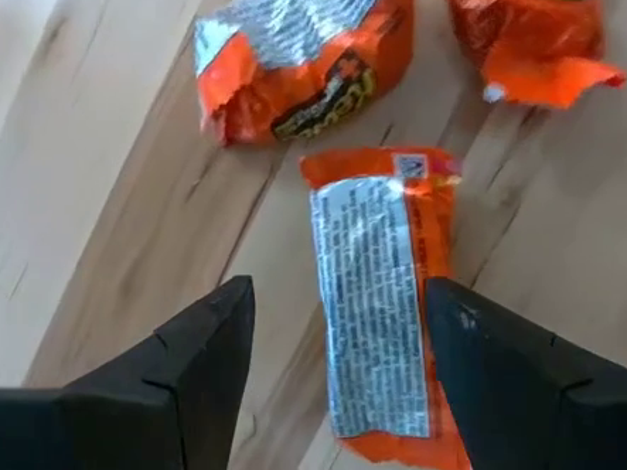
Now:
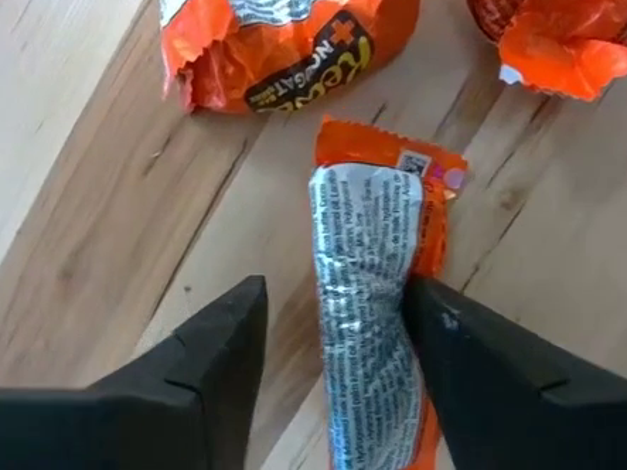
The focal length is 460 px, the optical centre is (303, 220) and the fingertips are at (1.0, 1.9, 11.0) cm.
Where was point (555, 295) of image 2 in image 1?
[557, 280]
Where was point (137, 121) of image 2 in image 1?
[179, 155]
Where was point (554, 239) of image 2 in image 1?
[551, 231]
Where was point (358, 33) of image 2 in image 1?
[363, 67]
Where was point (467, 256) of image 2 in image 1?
[475, 253]
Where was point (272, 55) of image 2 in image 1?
[291, 92]
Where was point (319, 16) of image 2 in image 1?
[328, 56]
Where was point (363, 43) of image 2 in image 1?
[367, 75]
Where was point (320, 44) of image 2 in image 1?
[331, 80]
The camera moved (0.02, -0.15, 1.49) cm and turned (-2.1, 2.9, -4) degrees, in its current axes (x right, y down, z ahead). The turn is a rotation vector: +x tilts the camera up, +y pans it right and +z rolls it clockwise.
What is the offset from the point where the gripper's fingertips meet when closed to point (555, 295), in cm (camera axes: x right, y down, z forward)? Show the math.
In image 1: (557, 280)
Lens distortion: small
Without the rotation = (557, 280) rotated by (2.1, -2.9, 4) degrees = (522, 278)
Shift in x = 522 − 555 = -33 px
Pixels from centre = 522 − 303 = 219 px
Depth = (focal length × move right − pixels from centre × move ahead) / shift = (460 × 0.02 − 219 × 1.49) / (-33) = (9.2 − 326.31) / (-33) = -317.11 / (-33) = 9.6 cm
Right of the camera = (x − centre x) × depth / focal length = (555 − 303) × 9.6 / 460 = 5.3 cm
Down from the camera = (y − centre y) × depth / focal length = (295 − 220) × 9.6 / 460 = 1.6 cm
Offset = (right, down, depth) − fingertips = (5.3, 1.6, 9.6) − (1.0, 1.9, 11.0) = (4.3, -0.3, -1.4) cm
If I closed now, would that point be between the fingertips? maybe
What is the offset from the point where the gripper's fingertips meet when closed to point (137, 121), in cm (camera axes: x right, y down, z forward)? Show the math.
In image 1: (179, 155)
Lens distortion: small
Without the rotation = (179, 155) rotated by (2.1, -2.9, 4) degrees = (158, 127)
Shift in x = 158 − 137 = 21 px
Pixels from centre = 158 − 303 = -145 px
Depth = (focal length × move right − pixels from centre × move ahead) / shift = (460 × 0.02 − (-145) × 1.49) / 21 = (9.2 − (-216.05)) / 21 = 225.25 / 21 = 10.7 cm
Right of the camera = (x − centre x) × depth / focal length = (137 − 303) × 10.7 / 460 = -3.9 cm
Down from the camera = (y − centre y) × depth / focal length = (121 − 220) × 10.7 / 460 = -2.3 cm
Offset = (right, down, depth) − fingertips = (-3.9, -2.3, 10.7) − (1.0, 1.9, 11.0) = (-4.9, -4.2, -0.3) cm
If I closed now, would that point be between the fingertips? no
